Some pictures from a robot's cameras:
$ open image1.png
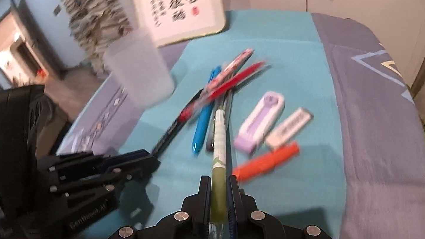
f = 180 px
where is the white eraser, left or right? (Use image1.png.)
right

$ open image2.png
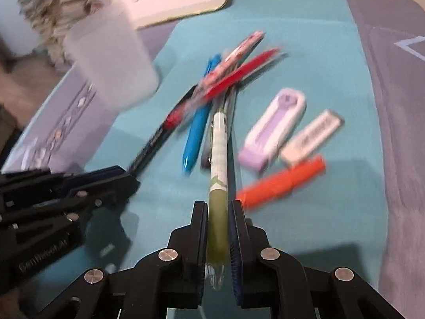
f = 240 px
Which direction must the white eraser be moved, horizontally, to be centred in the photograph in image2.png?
left

